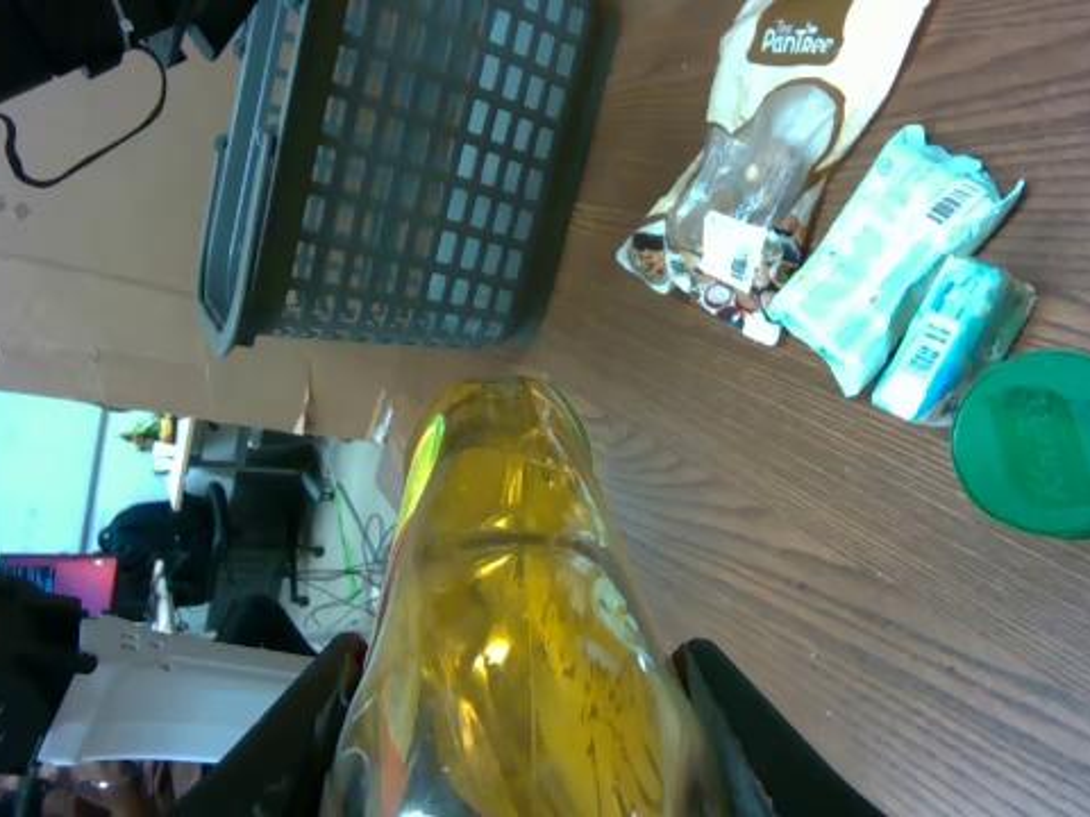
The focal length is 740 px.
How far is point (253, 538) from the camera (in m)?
3.05
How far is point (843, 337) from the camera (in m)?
0.39
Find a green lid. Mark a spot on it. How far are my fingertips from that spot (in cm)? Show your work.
Where the fingertips would meet: pixel (546, 675), depth ≈ 9.5 cm
Green lid: pixel (1066, 423), depth ≈ 24.8 cm
Ahead = object depth − fingertip depth = 24.8 − 9.5 = 15.3 cm
Right of the fingertips ≈ 17.6 cm
Down from the fingertips ≈ -2.9 cm
Straight-line distance = √(ahead² + right² + down²) = √(15.3² + 17.6² + (-2.9)²) = 23.5 cm
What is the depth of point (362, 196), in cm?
57.8
